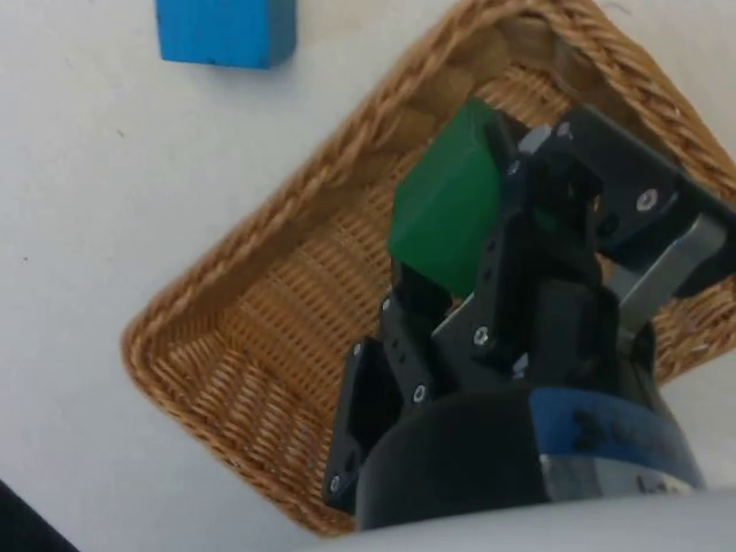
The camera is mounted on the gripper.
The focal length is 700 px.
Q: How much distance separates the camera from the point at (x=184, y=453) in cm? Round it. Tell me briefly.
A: The camera is 50 cm from the point at (x=184, y=453).
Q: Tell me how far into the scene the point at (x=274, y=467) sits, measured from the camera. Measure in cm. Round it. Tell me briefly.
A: Maybe 41 cm.
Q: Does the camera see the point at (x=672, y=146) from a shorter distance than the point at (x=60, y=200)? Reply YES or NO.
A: YES.
